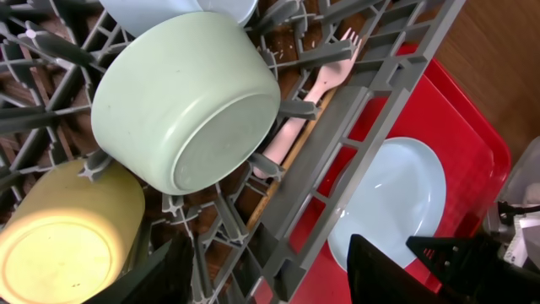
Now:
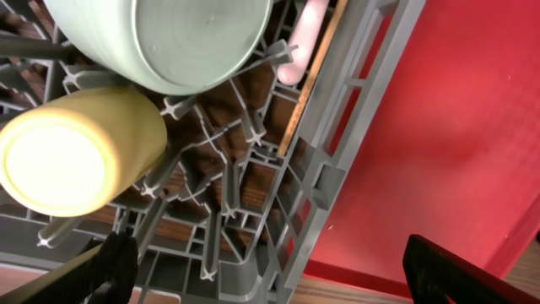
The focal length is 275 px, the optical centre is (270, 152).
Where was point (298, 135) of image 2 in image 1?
[260, 221]
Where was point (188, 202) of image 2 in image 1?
hidden
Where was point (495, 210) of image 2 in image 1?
hidden
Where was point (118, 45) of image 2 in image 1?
[156, 168]
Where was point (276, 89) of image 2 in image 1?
[249, 180]
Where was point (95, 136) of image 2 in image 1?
[108, 237]
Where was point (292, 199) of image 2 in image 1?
[250, 283]
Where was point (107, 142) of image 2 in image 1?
[116, 242]
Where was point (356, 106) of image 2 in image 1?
[320, 219]
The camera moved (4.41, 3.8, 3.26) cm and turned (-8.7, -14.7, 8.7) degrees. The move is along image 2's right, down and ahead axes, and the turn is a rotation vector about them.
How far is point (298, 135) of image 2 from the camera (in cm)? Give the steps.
In image 1: (260, 221)
Lens distortion: small
Corrected for the turn = (260, 221) rotated by (8.7, 14.7, -8.7) degrees = (338, 174)
Disparity in x = 338 − 298 = 40 px
Pixels from centre = 338 − 270 = 68 px
Depth = (focal length × move right − pixels from centre × move ahead) ÷ disparity = (275 × 4.41 − 68 × 3.26) ÷ 40 = (1212.75 − 221.68) ÷ 40 = 991.07 ÷ 40 = 24.8 cm
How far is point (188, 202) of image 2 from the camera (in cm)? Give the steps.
In image 1: hidden, so can't triangulate
Estimated depth ≈ 26.3 cm
